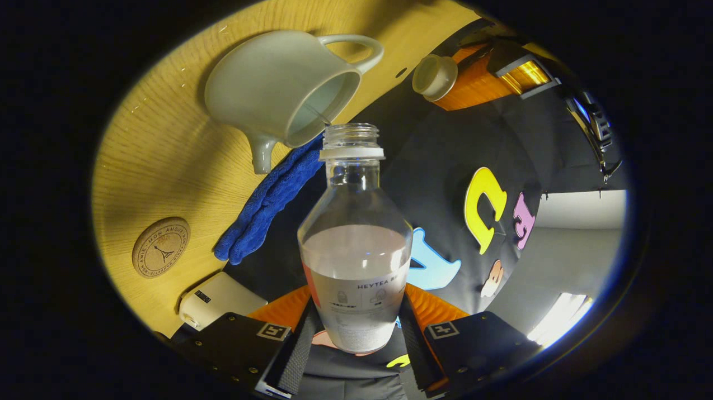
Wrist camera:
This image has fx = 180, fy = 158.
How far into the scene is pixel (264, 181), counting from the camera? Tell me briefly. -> The camera is separated from pixel (264, 181) by 27.3 cm.
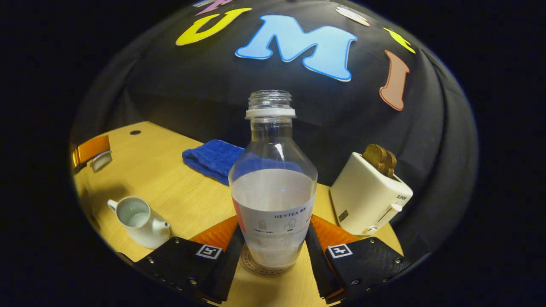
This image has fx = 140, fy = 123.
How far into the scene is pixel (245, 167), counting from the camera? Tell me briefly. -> The camera is separated from pixel (245, 167) by 8.2 cm.
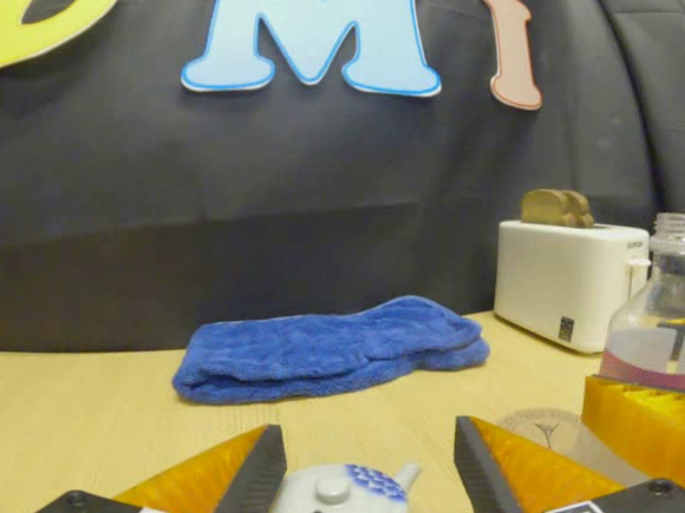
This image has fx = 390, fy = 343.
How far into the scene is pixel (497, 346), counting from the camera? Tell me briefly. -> The camera is separated from pixel (497, 346) by 46.3 cm.
